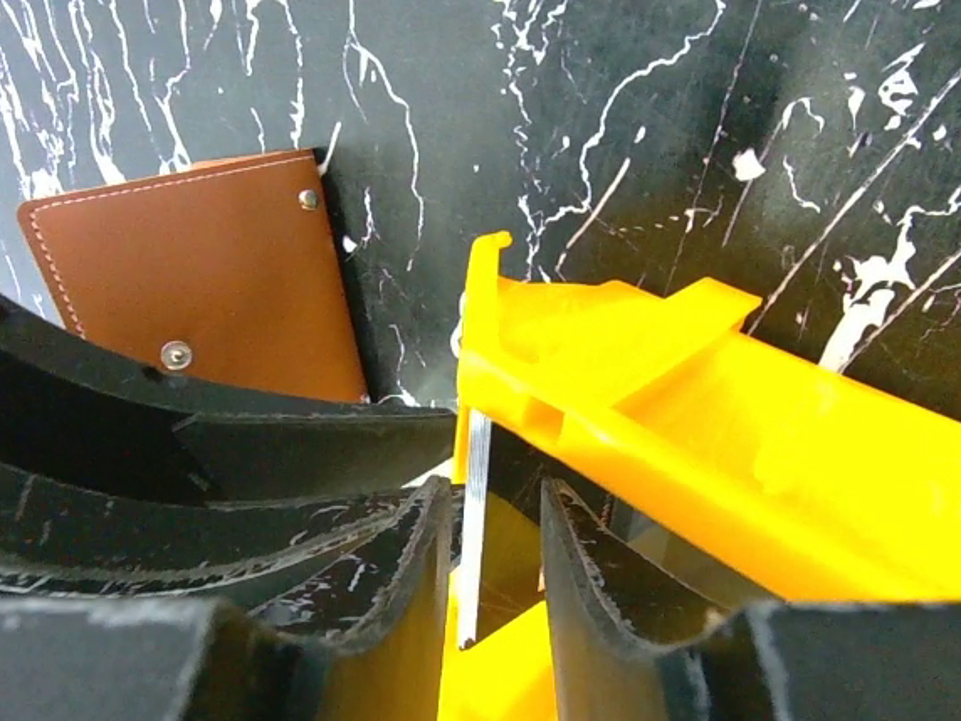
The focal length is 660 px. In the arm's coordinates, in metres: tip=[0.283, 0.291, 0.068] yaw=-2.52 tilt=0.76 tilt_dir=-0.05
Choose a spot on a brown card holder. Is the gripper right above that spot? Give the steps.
Brown card holder: at (199, 273)
Where the gripper would land: (615, 413)
Gap right in the image ≈ -0.118 m
Gap up in the image ≈ 0.036 m
Image right, in the arm's axes = (cos(yaw), sin(yaw)) = (cos(-2.52), sin(-2.52)) = (-0.813, -0.582)
Image up, in the arm's axes = (-sin(yaw), cos(yaw)) = (0.582, -0.813)
Move = gap right × image right + gap up × image up = -0.118 × (-0.813, -0.582) + 0.036 × (0.582, -0.813) = (0.117, 0.039) m
Target = tip + move = (0.283, 0.291) + (0.117, 0.039) = (0.400, 0.330) m
Length of the move = √(0.117² + 0.039²) = 0.123 m
Lined up (within 0.02 m)? 0.123 ≥ 0.02, so no
